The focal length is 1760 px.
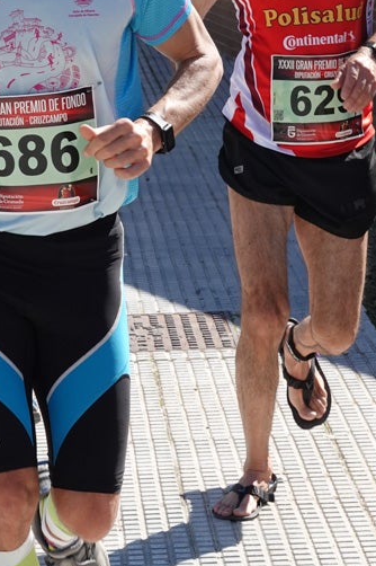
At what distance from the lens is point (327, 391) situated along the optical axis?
18.4 ft

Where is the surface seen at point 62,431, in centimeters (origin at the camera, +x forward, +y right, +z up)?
(400, -28, -33)

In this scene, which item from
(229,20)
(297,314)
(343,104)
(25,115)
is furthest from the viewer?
(229,20)

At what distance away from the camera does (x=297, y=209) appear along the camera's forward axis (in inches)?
207

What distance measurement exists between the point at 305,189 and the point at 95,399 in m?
1.42

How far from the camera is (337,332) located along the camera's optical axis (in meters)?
5.26

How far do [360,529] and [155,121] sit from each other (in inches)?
72.7

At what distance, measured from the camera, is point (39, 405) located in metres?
4.07

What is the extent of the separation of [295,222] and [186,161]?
568 centimetres

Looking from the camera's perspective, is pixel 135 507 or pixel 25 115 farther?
pixel 135 507

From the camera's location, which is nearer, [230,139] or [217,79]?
[217,79]

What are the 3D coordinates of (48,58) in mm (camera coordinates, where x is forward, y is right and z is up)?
(3768, -299, 483)

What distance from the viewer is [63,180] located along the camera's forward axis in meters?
3.83

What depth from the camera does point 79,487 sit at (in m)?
3.99

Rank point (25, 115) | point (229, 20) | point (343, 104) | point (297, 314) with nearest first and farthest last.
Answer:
1. point (25, 115)
2. point (343, 104)
3. point (297, 314)
4. point (229, 20)

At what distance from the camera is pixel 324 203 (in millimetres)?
5171

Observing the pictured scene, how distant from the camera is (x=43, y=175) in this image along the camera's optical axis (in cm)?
381

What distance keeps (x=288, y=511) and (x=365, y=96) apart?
4.27 ft

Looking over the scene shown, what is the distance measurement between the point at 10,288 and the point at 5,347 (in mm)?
136

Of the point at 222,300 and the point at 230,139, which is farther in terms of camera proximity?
the point at 222,300

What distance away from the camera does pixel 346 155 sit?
523cm

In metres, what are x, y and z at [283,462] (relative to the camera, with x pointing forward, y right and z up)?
(5.77, 0.31, -0.58)

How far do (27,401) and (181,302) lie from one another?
371 centimetres
